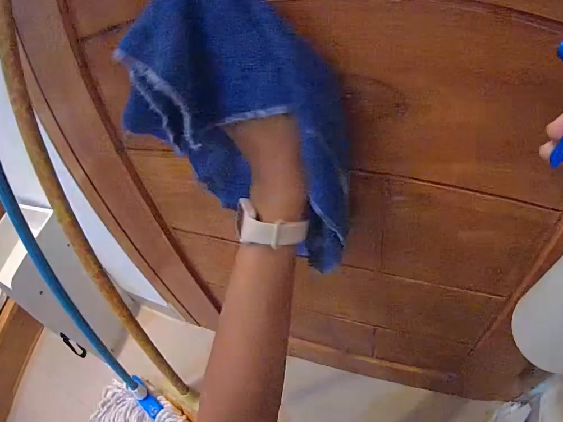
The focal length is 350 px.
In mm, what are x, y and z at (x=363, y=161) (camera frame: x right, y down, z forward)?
(66, -42, 280)

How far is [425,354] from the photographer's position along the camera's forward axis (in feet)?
1.698

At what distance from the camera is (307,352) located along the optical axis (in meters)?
0.658

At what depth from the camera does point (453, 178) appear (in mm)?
256

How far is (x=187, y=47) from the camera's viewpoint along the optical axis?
21.5 centimetres

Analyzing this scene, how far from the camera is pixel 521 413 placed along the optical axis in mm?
498

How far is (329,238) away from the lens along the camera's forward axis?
286 millimetres

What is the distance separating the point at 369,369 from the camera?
2.087ft

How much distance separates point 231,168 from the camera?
34.5 centimetres

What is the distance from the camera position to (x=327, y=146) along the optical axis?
0.788 feet

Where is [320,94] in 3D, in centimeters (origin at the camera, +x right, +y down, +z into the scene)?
(2.3, -7.9, 22.4)
